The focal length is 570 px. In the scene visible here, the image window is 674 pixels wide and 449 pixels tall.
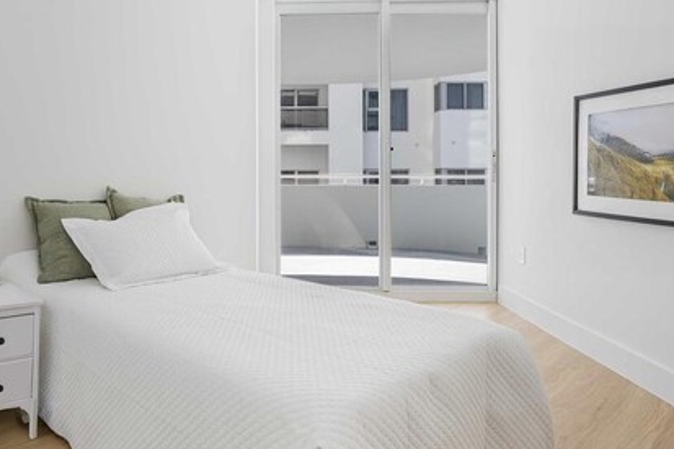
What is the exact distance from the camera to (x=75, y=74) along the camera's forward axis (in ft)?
9.61

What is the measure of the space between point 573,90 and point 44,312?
10.6ft

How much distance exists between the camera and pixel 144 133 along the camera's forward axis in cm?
330

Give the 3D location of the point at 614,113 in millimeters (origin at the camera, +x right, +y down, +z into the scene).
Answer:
(1472, -605, 3265)

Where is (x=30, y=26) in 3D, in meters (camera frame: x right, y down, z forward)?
(-1.57, -1.01, 2.71)

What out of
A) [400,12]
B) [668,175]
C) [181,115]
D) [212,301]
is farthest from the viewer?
[400,12]

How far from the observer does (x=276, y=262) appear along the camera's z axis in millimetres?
4807

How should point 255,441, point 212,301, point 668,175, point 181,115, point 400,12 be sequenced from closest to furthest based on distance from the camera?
point 255,441, point 212,301, point 668,175, point 181,115, point 400,12

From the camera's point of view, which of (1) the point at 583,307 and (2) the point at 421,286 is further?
(2) the point at 421,286

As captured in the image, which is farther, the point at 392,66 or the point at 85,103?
the point at 392,66

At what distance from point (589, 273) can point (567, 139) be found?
84cm

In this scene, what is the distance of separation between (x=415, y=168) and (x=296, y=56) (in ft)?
4.54

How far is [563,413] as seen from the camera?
2779 millimetres

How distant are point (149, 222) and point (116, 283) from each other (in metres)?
0.39

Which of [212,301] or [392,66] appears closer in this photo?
[212,301]

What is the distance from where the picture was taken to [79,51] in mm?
2937

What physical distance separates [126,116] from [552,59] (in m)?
2.77

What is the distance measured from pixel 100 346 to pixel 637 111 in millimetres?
2783

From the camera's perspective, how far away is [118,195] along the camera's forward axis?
302 centimetres

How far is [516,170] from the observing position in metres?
4.59

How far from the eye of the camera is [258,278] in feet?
8.96

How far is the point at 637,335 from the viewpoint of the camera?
3.22 m

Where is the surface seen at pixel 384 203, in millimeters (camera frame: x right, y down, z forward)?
(380, -183, 4867)
